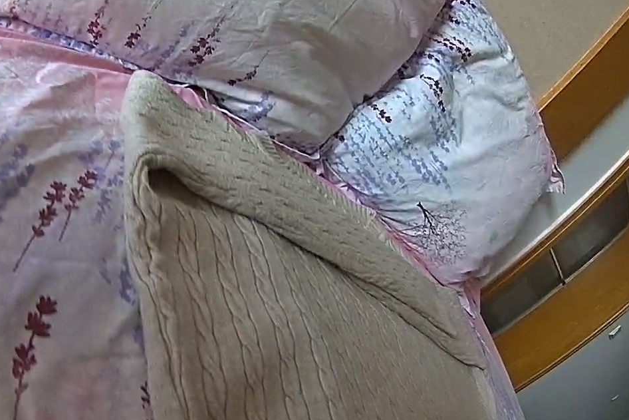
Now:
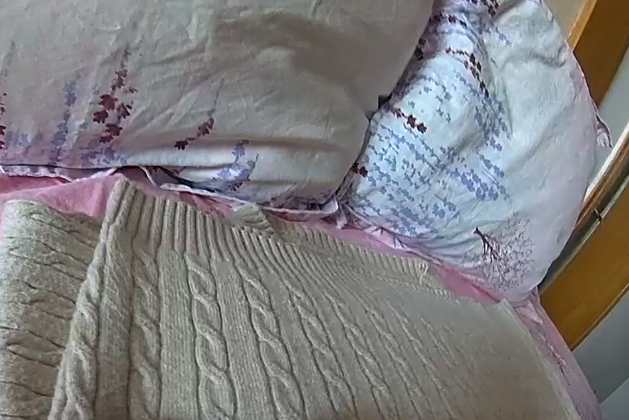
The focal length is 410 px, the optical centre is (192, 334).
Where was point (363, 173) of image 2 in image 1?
[341, 139]
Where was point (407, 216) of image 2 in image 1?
[367, 178]
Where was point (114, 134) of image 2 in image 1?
[198, 62]
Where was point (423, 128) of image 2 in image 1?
[389, 119]
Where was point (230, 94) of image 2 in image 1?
[270, 60]
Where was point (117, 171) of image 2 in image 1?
[189, 86]
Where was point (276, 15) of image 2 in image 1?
[308, 24]
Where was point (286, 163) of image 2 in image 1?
[291, 113]
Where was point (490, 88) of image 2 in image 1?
[447, 107]
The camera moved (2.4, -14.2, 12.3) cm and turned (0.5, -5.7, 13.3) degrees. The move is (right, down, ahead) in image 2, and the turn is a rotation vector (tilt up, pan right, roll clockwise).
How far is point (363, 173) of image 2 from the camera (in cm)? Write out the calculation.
Match in image 1: (341, 139)
Lens distortion: too large to triangulate
Depth ≈ 30.9 cm
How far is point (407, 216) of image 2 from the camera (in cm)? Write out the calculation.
Match in image 1: (367, 178)
Lens distortion: too large to triangulate
Depth ≈ 32.6 cm
